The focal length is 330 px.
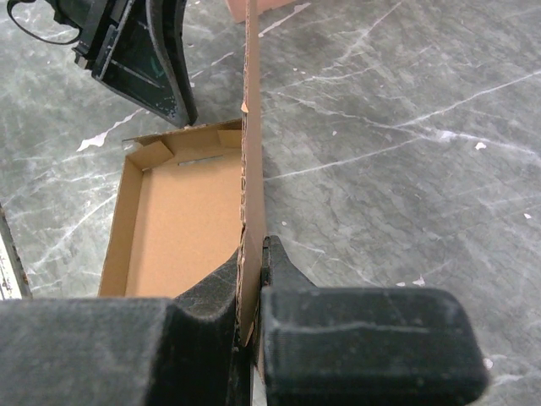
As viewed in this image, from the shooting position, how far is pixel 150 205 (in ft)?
1.077

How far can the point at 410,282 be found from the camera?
0.290 metres

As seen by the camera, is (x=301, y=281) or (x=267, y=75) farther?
(x=267, y=75)

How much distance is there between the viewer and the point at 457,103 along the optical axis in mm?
338

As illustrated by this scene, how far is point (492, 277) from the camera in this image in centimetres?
28.3

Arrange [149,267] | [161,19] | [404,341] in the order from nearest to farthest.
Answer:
1. [404,341]
2. [161,19]
3. [149,267]

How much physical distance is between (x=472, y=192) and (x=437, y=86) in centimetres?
11.9

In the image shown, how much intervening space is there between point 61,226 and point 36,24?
308 millimetres

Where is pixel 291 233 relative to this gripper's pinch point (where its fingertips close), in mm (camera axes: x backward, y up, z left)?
(-168, -15, -17)

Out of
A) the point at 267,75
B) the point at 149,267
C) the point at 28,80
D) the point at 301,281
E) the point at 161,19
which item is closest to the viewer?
the point at 301,281

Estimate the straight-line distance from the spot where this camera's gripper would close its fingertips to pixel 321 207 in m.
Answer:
0.178

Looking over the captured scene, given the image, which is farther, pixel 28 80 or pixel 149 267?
pixel 28 80

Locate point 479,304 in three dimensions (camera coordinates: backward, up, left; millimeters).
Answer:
(-278, -88, -171)

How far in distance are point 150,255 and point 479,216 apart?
11.91 inches

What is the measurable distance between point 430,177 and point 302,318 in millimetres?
321

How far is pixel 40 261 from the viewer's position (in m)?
0.342

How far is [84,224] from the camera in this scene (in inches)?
13.73

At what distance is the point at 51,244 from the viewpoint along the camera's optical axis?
1.137 ft

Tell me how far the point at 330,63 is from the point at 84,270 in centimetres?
34.2

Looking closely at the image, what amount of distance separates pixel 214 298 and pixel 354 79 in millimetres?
337

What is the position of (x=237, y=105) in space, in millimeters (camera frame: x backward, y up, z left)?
(-371, 106, 44)

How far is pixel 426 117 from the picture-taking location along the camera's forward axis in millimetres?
337

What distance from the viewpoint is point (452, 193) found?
31.0 cm

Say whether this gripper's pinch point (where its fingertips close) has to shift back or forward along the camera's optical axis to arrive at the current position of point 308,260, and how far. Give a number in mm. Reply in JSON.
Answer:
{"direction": "forward", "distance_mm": 158}

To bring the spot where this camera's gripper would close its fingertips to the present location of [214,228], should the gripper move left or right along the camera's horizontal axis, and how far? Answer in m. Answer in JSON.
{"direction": "left", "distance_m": 0.054}

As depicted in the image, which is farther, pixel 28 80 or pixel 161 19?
pixel 28 80

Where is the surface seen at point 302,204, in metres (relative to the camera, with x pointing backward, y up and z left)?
(-0.325, -0.004, -0.025)
